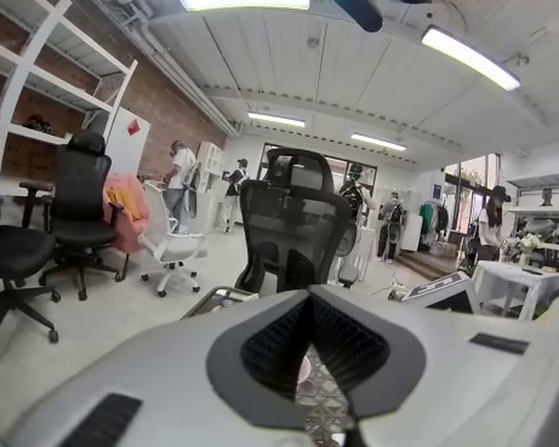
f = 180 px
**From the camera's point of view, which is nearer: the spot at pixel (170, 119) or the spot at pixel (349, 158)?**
spot at pixel (170, 119)

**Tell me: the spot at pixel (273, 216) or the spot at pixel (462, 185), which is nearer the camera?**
spot at pixel (273, 216)

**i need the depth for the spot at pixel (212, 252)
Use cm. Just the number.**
240

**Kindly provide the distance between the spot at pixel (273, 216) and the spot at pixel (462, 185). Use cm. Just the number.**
529

